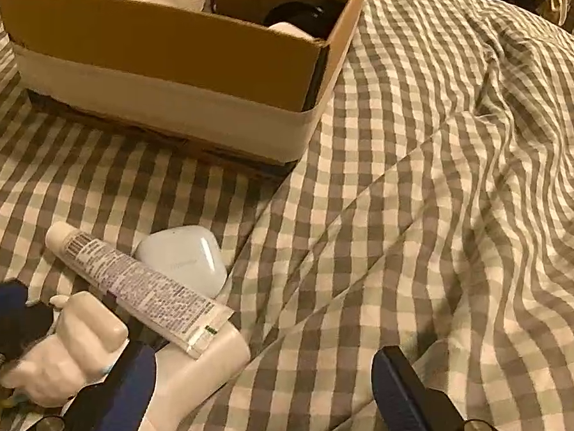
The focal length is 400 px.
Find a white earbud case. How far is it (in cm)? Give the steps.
Pixel: (188, 256)
Endpoints: (151, 234), (227, 275)
Size in pixels = √((227 − 151)² + (275 − 234)²) = 86 px
True size ≈ 4.9 cm
Depth = focal length × true size ÷ size in pixels = 400 × 4.9 ÷ 86 = 22.8 cm
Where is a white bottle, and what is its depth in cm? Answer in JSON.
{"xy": [193, 373], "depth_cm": 17.0}
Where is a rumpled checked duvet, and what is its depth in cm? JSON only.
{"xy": [521, 201], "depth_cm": 21.8}
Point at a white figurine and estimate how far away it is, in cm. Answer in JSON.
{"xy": [74, 353], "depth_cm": 15.9}
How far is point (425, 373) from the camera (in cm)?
13.0
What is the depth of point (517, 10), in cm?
44.2
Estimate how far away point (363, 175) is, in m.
0.26
